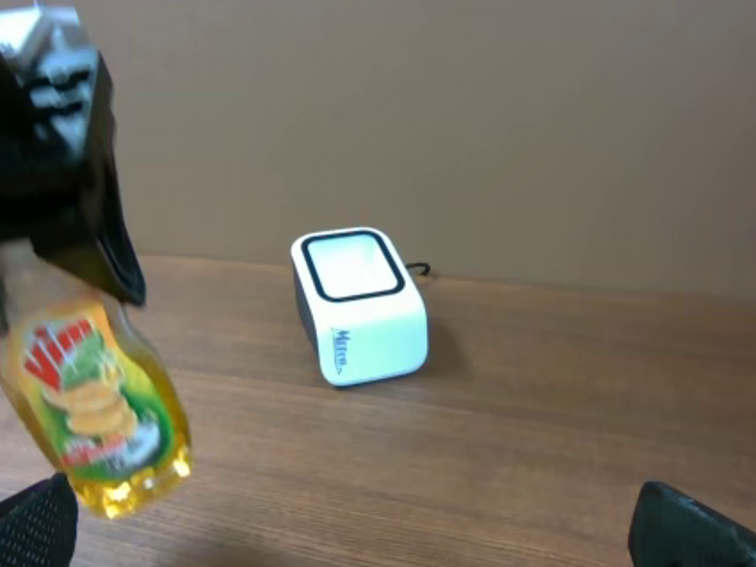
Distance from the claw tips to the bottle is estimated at 16.4 centimeters.
